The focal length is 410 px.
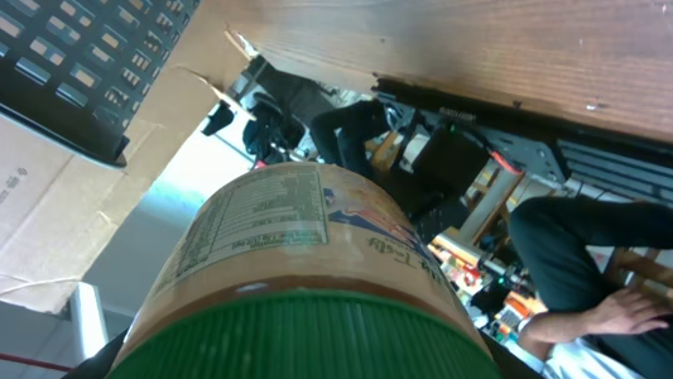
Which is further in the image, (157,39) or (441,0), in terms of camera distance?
(157,39)

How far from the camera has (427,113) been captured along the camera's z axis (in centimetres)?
44.9

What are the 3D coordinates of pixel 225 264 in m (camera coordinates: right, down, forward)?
(-0.020, 0.013, 0.071)

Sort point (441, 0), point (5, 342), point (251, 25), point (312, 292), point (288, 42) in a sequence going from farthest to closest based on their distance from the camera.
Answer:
point (5, 342) → point (251, 25) → point (288, 42) → point (441, 0) → point (312, 292)

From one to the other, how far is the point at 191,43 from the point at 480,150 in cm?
62.0

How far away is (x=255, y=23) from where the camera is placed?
0.701 meters

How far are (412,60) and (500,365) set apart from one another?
409 mm

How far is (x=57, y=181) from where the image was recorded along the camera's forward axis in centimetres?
76.4

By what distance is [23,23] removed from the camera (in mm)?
367

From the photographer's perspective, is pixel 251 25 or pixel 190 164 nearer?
pixel 251 25

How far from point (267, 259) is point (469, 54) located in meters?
0.340

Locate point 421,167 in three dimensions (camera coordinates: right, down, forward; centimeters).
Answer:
(8.6, -2.3, 42.6)

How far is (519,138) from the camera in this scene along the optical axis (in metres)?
0.375

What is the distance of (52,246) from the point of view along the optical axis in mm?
822

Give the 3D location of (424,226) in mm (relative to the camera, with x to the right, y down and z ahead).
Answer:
(89, 38, 419)

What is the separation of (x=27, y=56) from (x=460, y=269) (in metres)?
1.713

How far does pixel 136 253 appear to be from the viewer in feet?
13.191

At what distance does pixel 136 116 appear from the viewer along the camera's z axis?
80.5cm

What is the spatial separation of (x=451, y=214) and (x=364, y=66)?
0.747 feet

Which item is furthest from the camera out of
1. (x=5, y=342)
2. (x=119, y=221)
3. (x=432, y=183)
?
(x=5, y=342)

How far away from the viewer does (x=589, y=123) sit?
13.14 inches

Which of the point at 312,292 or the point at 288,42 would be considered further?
the point at 288,42

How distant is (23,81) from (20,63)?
0.017 m
